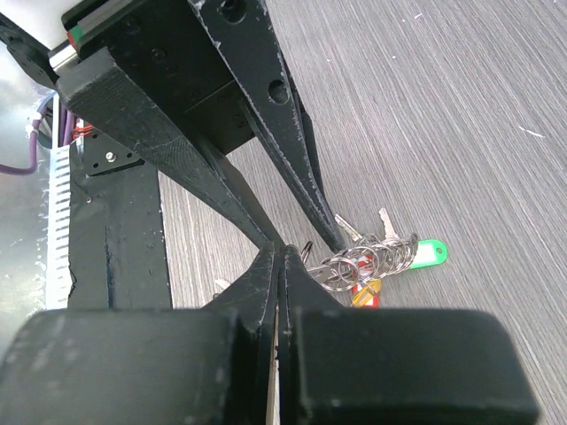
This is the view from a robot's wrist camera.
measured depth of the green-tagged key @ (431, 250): 29.9 centimeters
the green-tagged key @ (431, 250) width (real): 2.7 centimeters
